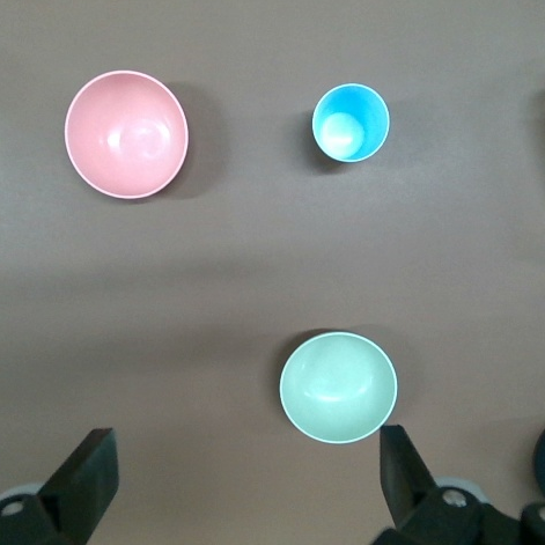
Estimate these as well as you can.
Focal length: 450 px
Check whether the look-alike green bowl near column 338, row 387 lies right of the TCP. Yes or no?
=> Yes.
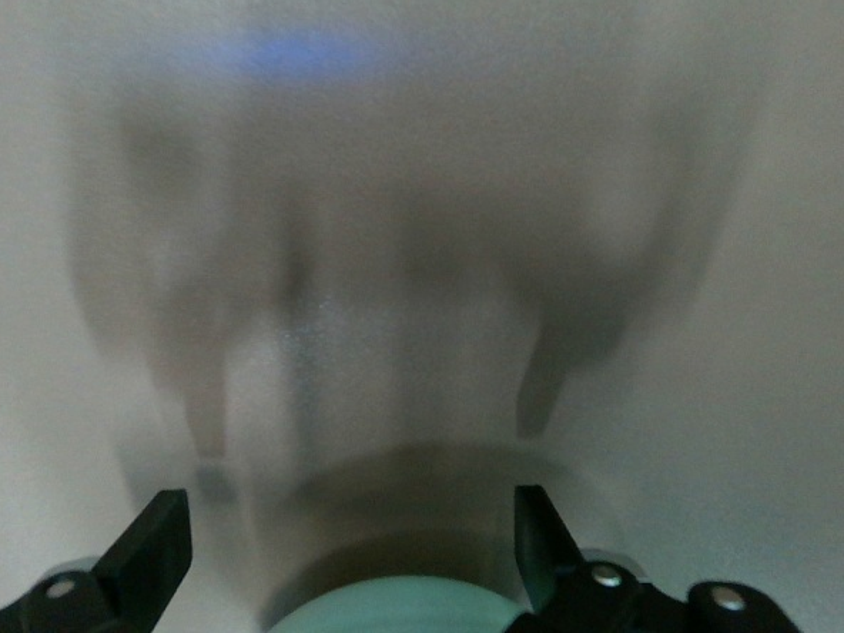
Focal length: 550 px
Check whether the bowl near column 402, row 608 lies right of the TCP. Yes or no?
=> Yes.
